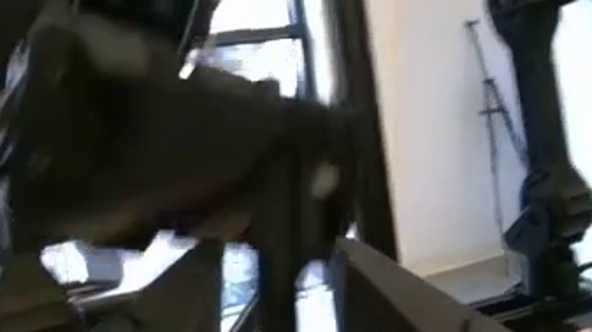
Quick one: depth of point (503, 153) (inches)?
132.8 in from the camera.

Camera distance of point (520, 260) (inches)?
I'd estimate 29.0 in.

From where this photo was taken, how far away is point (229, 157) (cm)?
Maybe 13.6 cm.

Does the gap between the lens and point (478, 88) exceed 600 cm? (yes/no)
no

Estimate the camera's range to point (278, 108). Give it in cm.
It's 12.9 cm away.

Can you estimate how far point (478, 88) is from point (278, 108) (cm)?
Around 336.1 cm, point to point.

